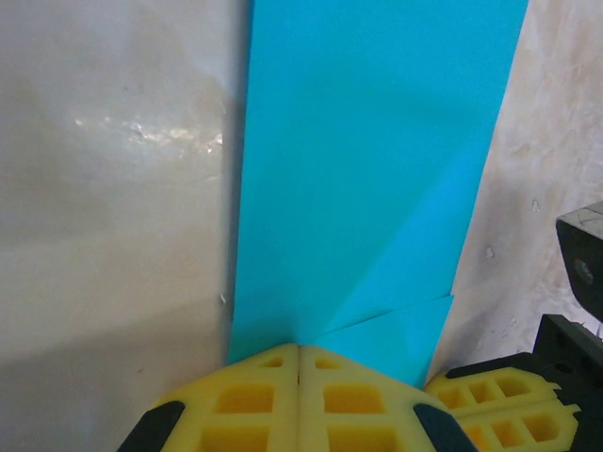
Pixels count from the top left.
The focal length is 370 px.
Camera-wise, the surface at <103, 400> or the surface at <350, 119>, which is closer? surface at <103, 400>
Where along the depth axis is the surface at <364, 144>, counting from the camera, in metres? 0.091
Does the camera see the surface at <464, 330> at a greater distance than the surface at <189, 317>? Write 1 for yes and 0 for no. 1
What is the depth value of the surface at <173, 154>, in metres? 0.062
